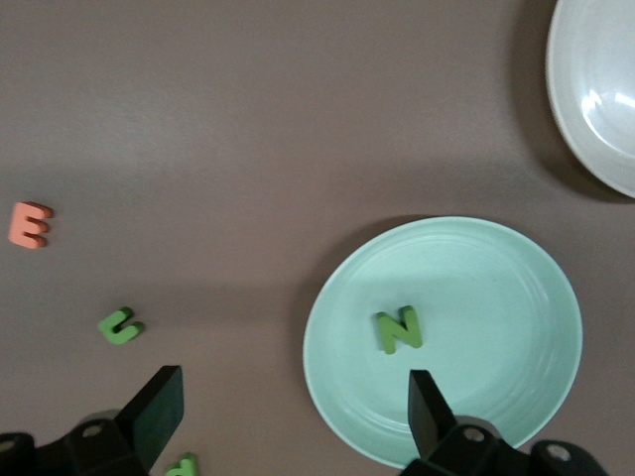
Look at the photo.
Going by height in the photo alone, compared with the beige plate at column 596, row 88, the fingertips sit lower.
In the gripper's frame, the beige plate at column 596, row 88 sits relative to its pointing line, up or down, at 156 millimetres up.
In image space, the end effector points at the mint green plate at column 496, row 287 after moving up.
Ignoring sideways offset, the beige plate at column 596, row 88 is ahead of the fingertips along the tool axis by 105 millimetres.
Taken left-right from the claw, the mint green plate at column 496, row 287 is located 141 millimetres right.
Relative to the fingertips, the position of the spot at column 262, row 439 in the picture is lower.
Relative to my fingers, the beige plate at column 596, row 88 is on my right.
